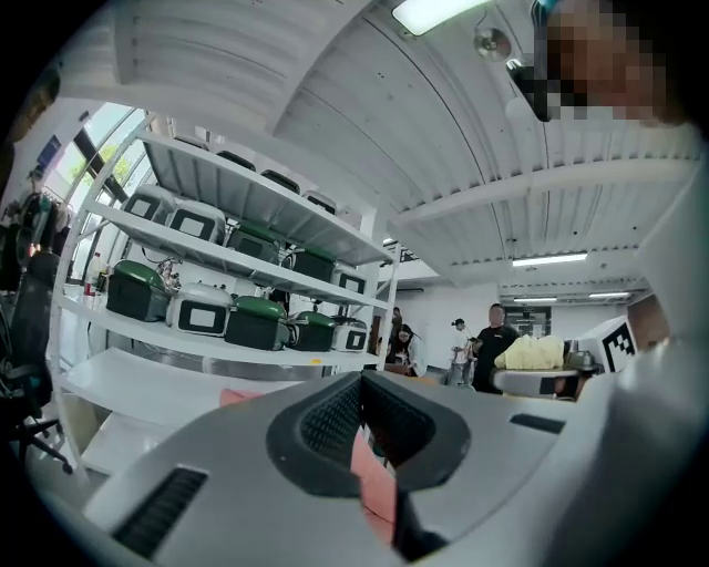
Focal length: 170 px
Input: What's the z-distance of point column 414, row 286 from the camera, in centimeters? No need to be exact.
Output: 493 centimeters or so.
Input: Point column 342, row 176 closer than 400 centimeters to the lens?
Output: Yes.
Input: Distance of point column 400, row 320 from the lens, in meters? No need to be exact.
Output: Roughly 4.07 meters from the viewpoint.
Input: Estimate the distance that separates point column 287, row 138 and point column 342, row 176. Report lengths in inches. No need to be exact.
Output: Approximately 28 inches.
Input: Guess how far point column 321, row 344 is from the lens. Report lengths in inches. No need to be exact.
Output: Estimated at 41 inches.
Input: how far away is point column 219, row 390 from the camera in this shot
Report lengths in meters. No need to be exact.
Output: Maybe 0.80 meters.
